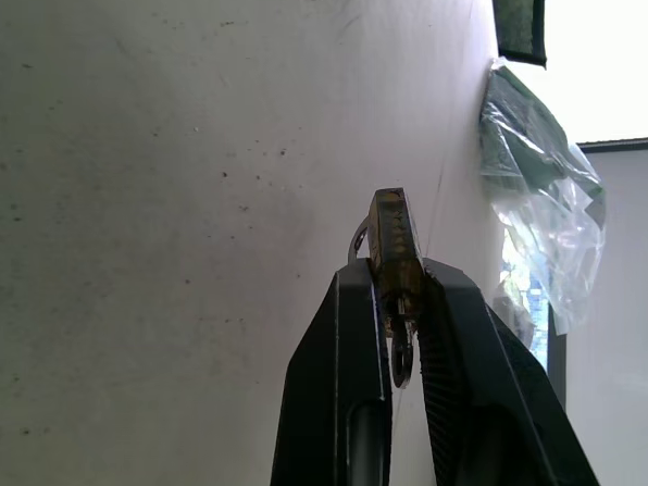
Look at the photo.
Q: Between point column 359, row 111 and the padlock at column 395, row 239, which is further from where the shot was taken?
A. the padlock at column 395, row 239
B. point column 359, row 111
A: B
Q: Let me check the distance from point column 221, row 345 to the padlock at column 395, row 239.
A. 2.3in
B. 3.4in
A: A
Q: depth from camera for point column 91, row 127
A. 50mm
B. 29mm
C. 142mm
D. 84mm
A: D
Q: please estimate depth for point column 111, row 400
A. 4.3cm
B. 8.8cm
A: B
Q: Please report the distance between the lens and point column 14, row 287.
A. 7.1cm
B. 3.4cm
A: A
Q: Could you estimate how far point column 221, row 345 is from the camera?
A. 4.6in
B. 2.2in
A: A
